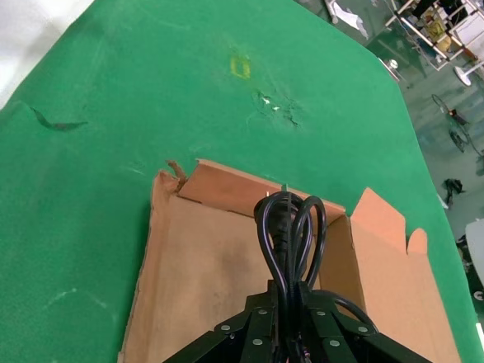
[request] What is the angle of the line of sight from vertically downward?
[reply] 42 deg
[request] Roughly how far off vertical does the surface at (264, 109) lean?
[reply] 90 deg
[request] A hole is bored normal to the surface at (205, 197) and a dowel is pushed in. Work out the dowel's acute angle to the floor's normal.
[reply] 83 deg
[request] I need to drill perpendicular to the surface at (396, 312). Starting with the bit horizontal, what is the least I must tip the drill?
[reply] 74 deg
